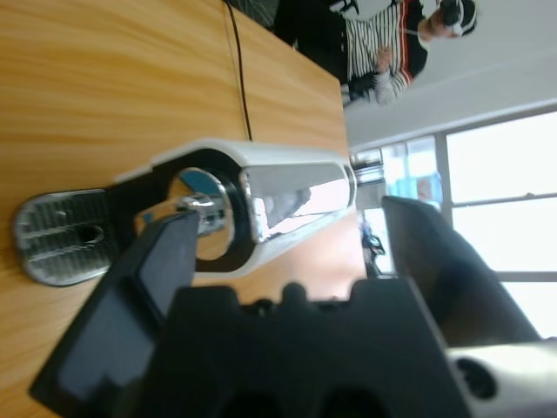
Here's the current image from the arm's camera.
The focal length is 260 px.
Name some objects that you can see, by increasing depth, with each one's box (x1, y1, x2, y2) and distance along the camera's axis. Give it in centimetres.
1. white coffee machine: [15, 138, 356, 286], 16.6 cm
2. window: [380, 111, 557, 337], 194.4 cm

